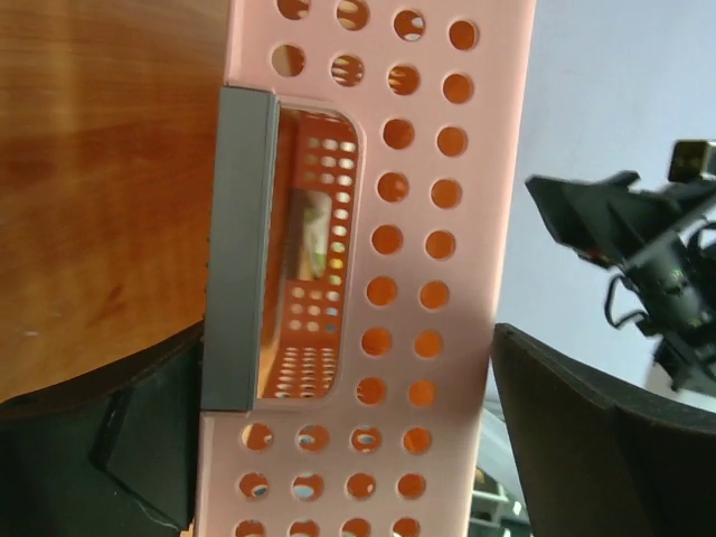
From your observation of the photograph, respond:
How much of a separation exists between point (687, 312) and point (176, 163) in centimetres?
45.6

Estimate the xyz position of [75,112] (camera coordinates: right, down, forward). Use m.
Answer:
(-0.098, -0.054, 0.146)

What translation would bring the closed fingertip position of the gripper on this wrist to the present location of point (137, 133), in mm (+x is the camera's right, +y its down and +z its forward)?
(-93, -75, 28)

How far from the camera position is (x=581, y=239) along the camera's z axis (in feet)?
1.39

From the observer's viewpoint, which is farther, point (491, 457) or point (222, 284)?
point (491, 457)

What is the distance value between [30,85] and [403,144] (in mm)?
113

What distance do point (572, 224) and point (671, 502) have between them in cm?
41.1

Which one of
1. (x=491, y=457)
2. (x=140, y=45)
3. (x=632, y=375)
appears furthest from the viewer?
(x=632, y=375)

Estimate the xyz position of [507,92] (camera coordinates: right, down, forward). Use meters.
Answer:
(0.038, -0.048, 0.117)

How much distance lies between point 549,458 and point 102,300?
167 millimetres

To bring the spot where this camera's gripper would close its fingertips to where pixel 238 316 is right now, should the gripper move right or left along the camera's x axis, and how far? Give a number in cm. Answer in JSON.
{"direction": "left", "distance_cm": 2.9}

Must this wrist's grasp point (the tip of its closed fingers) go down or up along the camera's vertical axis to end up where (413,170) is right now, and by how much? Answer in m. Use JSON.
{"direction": "up", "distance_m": 0.046}

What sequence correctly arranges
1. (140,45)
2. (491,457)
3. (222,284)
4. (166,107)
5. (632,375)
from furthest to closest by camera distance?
(632,375), (491,457), (166,107), (140,45), (222,284)

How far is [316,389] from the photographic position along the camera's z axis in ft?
0.41

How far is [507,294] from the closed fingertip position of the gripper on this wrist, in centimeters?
65.9

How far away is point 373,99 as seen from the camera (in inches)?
4.42

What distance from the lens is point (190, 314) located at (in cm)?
24.2

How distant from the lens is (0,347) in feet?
0.43

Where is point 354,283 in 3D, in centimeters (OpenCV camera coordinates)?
(-0.3, 0.3, 11.8)

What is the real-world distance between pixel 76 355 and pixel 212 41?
0.535 ft

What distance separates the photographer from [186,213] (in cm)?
22.2

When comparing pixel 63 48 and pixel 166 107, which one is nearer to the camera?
pixel 63 48

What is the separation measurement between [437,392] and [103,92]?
0.513 ft

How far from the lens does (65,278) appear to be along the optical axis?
15.3 centimetres

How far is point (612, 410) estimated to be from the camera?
0.08 metres

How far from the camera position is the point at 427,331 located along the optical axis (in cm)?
12.3

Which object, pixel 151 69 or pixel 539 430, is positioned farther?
pixel 151 69
